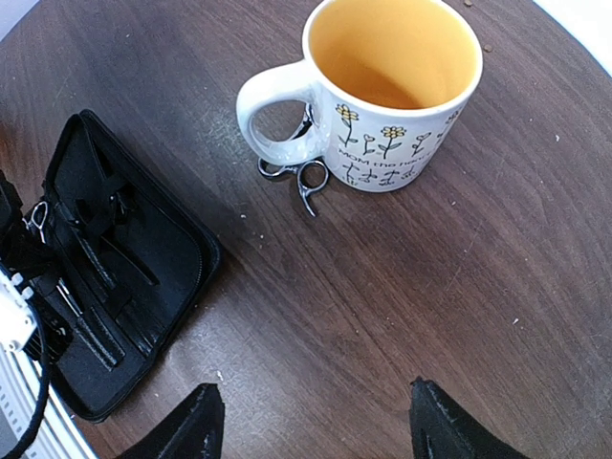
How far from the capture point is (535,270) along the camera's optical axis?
0.216 m

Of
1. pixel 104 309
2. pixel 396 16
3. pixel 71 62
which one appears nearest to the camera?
pixel 396 16

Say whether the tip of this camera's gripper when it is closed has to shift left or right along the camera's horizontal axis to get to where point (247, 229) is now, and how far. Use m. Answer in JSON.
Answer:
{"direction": "left", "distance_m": 0.050}

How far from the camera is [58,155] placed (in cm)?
26.0

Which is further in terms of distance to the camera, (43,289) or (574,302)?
(43,289)

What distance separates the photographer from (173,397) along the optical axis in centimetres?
22.3

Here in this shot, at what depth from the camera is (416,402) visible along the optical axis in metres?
0.089

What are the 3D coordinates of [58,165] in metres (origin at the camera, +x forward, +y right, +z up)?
(0.261, -0.260, 0.064)

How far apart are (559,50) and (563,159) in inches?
5.79

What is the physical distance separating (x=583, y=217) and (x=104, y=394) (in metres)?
0.457

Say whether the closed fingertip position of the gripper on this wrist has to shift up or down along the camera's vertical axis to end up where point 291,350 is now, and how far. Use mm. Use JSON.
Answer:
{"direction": "down", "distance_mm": 35}

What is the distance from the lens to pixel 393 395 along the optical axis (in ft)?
0.691

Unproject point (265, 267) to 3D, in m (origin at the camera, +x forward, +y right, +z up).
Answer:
(0.236, -0.033, -0.029)

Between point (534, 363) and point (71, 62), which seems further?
point (71, 62)

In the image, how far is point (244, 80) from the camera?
0.879 ft

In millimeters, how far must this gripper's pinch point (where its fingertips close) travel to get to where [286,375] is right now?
140

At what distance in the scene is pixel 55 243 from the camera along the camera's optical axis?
249mm

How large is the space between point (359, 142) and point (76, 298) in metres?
0.272

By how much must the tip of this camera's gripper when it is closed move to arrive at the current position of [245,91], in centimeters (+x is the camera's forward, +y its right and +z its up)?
(5.9, -3.4, 12.3)

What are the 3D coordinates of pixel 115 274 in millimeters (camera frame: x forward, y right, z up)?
(240, -166, -40)

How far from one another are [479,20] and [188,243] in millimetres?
359

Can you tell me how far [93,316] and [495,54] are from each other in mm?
450

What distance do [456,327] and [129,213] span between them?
27.7 centimetres

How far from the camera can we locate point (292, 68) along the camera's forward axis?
0.142 metres

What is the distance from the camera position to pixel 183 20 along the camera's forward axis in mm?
293

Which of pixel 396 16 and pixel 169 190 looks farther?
pixel 169 190

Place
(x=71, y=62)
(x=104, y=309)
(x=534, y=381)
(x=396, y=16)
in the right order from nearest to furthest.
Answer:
(x=396, y=16)
(x=534, y=381)
(x=104, y=309)
(x=71, y=62)
